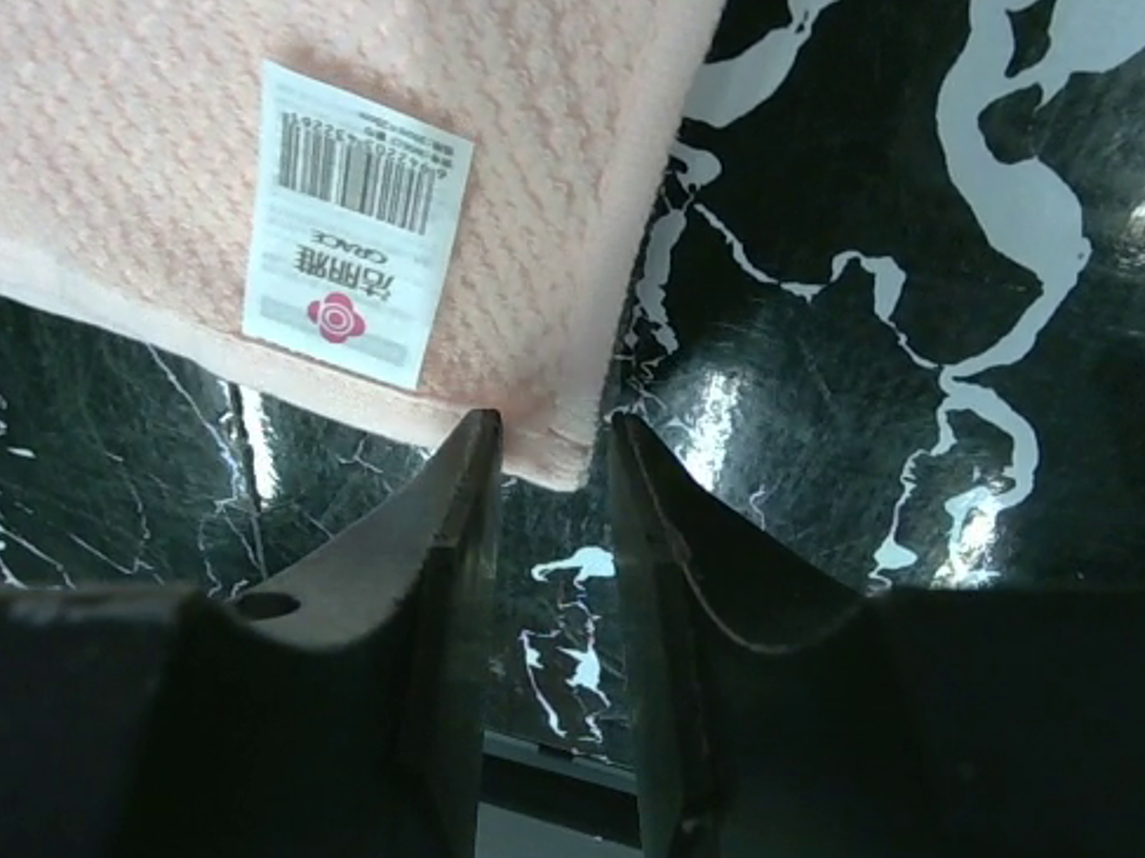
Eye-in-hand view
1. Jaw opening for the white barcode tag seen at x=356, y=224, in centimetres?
approximately 3.1 centimetres
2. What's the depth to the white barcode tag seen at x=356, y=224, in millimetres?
approximately 136 millimetres
